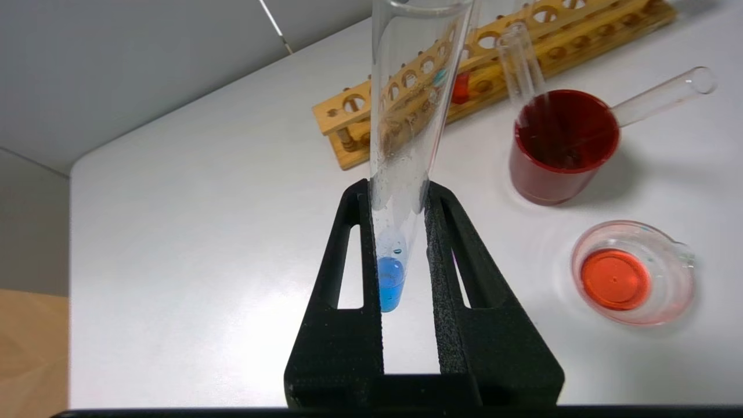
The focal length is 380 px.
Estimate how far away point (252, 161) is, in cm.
49.5
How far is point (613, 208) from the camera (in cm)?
36.7
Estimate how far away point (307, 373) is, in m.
0.070
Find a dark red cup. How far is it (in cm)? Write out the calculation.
Pixel: (566, 143)
Opposite edges: (518, 190), (596, 97)
Apparent size = sqrt((596 - 518)^2 + (190 - 97)^2) = 121 px
Physical size ≈ 10.5 cm
Depth = focal length * physical size / apparent size = 380 * 10.5 / 121 = 33.0 cm
